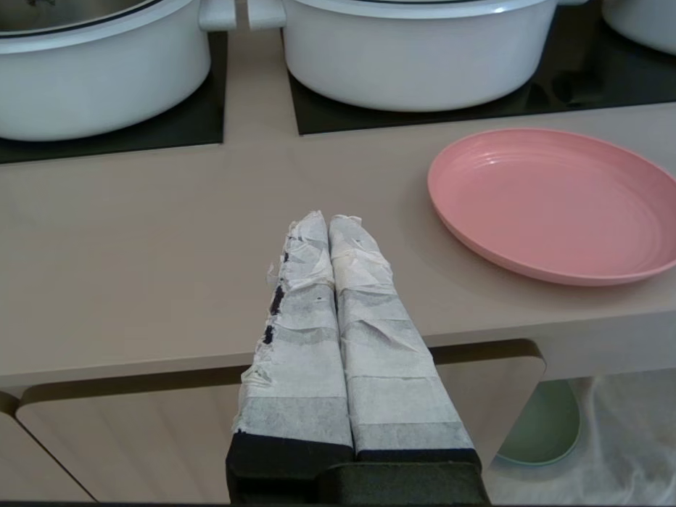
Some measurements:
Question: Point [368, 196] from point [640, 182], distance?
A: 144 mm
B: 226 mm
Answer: B

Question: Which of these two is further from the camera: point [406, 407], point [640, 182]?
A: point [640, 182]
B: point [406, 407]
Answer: A

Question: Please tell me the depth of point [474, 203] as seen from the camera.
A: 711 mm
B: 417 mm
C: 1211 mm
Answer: B

